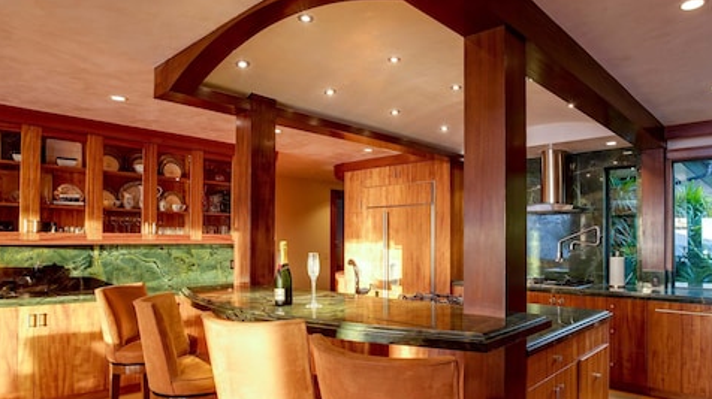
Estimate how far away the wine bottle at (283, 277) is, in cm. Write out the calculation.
Edge pixels: (283, 240), (284, 305)
Real size ~ 34.6 cm
Size in pixels = sqrt((284 - 283)**2 + (305 - 240)**2) = 65 px
Focal length ~ 460 px
Depth = focal length * real size / size in pixels = 460 * 34.6 / 65 = 244.9 cm
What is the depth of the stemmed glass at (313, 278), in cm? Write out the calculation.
Edge pixels: (313, 251), (313, 308)
Real size ~ 31.1 cm
Size in pixels = 308 - 251 = 57 px
Depth = focal length * real size / size in pixels = 460 * 31.1 / 57 = 251.0 cm
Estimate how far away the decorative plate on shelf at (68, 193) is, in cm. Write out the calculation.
Edge pixels: (53, 194), (83, 194)
Real size ~ 28.1 cm
Size in pixels = 83 - 53 = 30 px
Depth = focal length * real size / size in pixels = 460 * 28.1 / 30 = 430.9 cm
